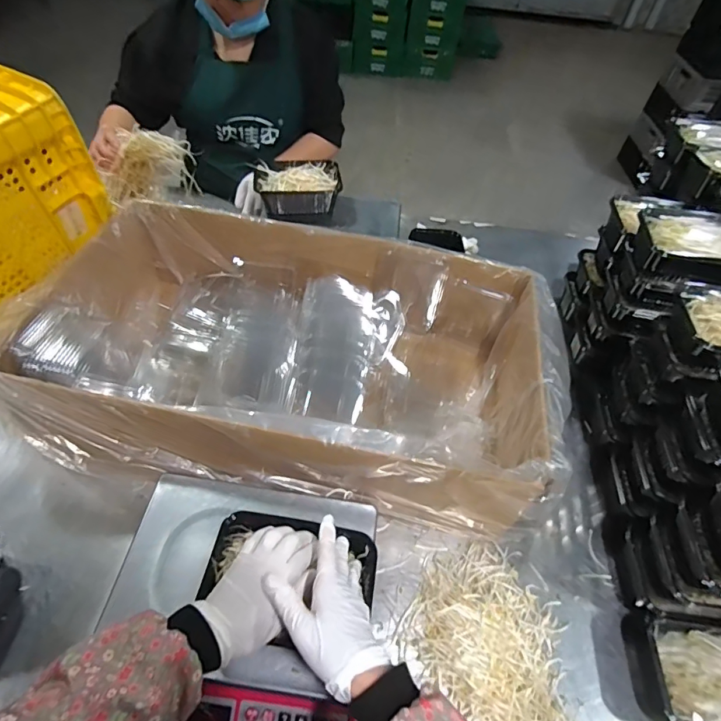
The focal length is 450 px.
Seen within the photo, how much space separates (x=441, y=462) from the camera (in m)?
0.546

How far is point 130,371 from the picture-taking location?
73.3 centimetres

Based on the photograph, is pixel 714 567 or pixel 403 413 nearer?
pixel 714 567

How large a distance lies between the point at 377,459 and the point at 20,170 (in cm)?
64.5

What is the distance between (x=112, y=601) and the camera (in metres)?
0.511

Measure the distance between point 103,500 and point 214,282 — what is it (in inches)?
16.91

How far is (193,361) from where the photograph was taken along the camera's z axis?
0.793 metres

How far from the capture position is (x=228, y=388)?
2.531 feet

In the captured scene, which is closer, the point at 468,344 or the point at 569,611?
the point at 569,611

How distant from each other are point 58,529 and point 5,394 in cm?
21.0

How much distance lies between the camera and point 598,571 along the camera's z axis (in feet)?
2.244

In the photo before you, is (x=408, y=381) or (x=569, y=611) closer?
(x=569, y=611)

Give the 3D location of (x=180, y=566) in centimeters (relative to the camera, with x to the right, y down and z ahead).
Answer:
(-22.0, 25.3, 54.3)

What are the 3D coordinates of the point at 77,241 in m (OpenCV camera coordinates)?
(-0.481, -0.200, 0.778)

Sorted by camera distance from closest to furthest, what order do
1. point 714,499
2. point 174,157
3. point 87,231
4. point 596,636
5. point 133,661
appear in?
1. point 133,661
2. point 714,499
3. point 596,636
4. point 87,231
5. point 174,157

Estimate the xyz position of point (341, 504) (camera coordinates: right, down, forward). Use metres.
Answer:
(-0.025, 0.191, 0.586)

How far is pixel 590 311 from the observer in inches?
34.85

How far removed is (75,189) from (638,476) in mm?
990

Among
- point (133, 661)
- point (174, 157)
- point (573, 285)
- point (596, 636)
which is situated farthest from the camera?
point (573, 285)

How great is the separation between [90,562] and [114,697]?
0.334m

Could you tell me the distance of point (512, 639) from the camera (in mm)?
592

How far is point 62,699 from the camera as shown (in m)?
0.337

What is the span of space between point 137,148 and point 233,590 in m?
0.795
